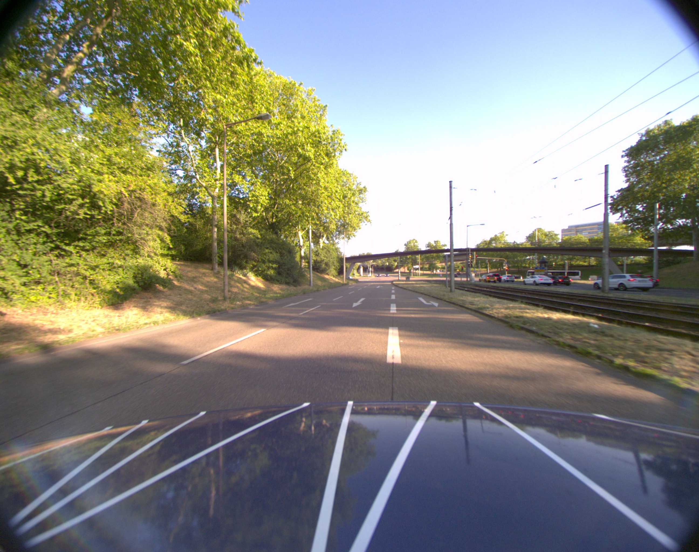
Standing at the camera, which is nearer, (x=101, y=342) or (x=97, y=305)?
(x=101, y=342)

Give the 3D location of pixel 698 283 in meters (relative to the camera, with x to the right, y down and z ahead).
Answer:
(37.20, 0.48, 26.30)

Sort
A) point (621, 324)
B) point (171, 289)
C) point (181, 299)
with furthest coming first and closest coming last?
point (171, 289) → point (181, 299) → point (621, 324)

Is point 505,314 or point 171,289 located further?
point 171,289

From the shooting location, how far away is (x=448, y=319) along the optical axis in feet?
30.2

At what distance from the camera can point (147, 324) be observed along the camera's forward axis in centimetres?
873

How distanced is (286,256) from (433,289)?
15661mm

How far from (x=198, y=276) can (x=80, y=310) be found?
28.9ft

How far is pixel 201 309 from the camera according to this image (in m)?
11.8

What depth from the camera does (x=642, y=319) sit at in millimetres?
8554

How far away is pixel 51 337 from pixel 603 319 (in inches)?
688

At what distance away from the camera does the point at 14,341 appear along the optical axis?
6.22 metres

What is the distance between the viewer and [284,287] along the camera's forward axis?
25.0 meters

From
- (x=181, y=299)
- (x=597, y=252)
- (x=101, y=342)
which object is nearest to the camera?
(x=101, y=342)

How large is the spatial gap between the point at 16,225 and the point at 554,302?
24.0 metres

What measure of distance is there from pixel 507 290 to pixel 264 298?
22.5 metres

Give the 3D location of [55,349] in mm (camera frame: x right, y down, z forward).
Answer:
(-7129, 1706, 5935)

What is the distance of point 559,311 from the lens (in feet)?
36.3

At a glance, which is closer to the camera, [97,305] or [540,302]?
[97,305]

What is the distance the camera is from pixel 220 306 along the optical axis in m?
12.6

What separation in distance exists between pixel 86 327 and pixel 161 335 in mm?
2381

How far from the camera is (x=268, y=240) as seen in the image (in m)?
27.0

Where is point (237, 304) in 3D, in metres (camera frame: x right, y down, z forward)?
(-6.36, 1.46, 13.72)
